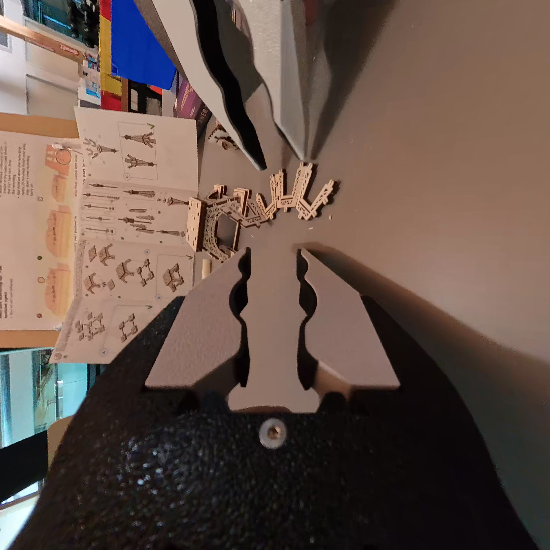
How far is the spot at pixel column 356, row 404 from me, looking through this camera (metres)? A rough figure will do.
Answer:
0.06
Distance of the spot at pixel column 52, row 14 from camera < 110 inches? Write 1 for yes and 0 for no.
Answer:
0
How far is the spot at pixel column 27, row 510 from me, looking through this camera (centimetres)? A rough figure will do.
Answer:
440
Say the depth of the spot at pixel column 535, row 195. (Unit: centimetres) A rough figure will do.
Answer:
7
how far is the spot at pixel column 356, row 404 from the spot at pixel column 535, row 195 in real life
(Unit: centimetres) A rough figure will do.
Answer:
8
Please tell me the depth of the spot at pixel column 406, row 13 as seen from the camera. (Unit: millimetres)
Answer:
99
